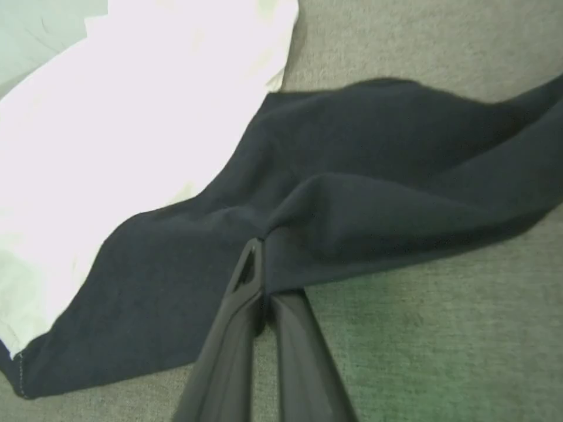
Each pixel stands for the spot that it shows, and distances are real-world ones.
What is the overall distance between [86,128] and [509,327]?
280 millimetres

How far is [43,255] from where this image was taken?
0.584 feet

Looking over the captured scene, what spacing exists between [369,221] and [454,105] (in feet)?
0.216

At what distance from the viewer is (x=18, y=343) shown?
157mm

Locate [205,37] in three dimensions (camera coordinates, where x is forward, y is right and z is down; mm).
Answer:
(204, -55, -125)

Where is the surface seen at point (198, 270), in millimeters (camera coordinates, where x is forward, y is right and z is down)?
(140, -41, 29)

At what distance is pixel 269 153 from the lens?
150mm

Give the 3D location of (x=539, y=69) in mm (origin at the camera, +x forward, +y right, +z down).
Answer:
(132, 118, -65)

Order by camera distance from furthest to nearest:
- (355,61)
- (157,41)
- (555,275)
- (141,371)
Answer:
1. (157,41)
2. (355,61)
3. (141,371)
4. (555,275)

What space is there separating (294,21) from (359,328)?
185 mm

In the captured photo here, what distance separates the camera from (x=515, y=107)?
0.123m

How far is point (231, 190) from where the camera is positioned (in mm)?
150

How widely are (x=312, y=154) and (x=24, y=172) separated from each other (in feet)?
0.782

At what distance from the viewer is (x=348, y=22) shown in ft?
0.600

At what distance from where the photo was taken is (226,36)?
0.197 m

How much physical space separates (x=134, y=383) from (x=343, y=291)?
4.39 inches

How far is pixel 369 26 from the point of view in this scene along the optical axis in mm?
176

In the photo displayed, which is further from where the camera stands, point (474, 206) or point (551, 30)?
point (551, 30)

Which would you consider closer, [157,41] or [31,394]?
[31,394]

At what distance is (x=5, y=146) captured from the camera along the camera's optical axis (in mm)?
241

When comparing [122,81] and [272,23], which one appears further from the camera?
[122,81]

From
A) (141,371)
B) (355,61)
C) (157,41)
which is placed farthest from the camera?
(157,41)
